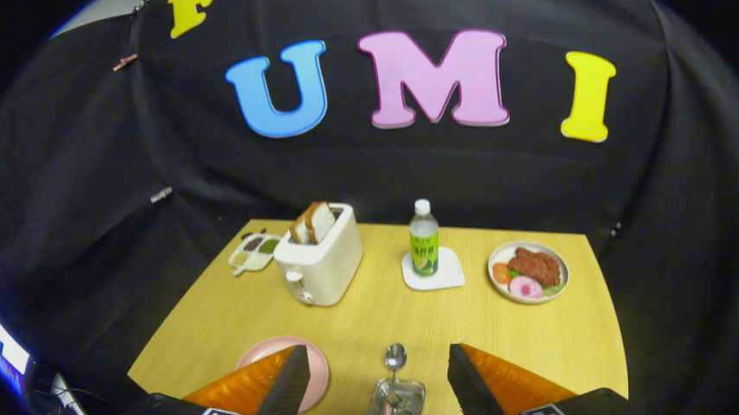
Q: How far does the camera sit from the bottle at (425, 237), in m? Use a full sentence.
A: The photo places the bottle at (425, 237) at a depth of 0.565 meters.
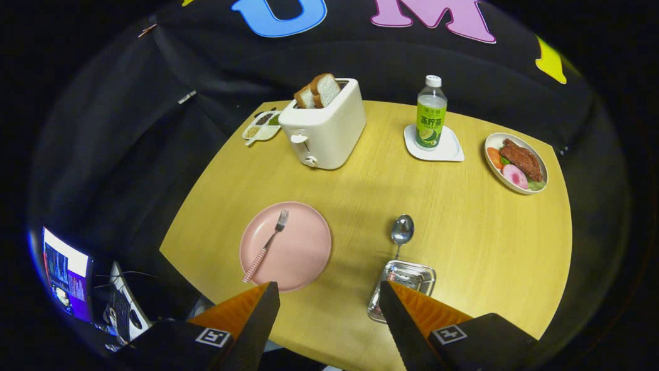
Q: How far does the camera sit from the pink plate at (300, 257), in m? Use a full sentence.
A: The photo places the pink plate at (300, 257) at a depth of 0.377 meters.
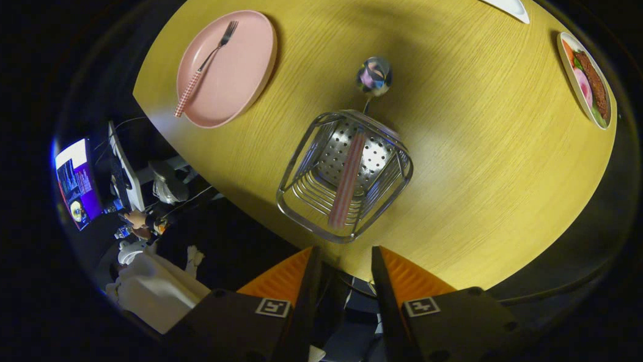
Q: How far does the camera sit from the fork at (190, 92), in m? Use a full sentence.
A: The photo places the fork at (190, 92) at a depth of 0.246 meters.
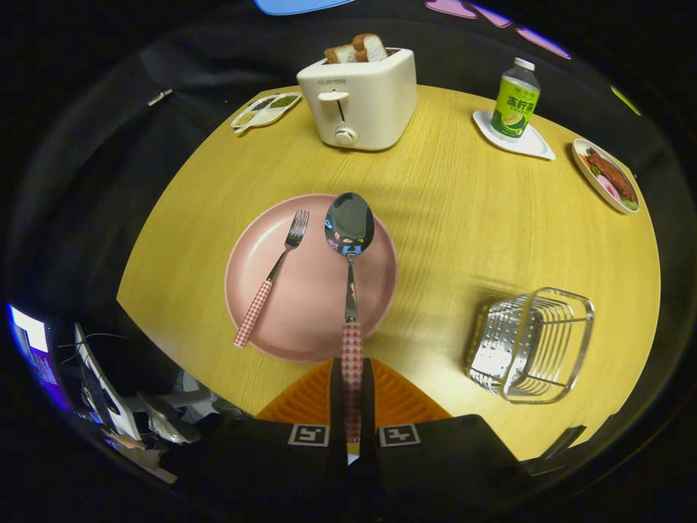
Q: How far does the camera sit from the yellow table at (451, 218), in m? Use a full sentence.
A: The photo places the yellow table at (451, 218) at a depth of 0.267 meters.
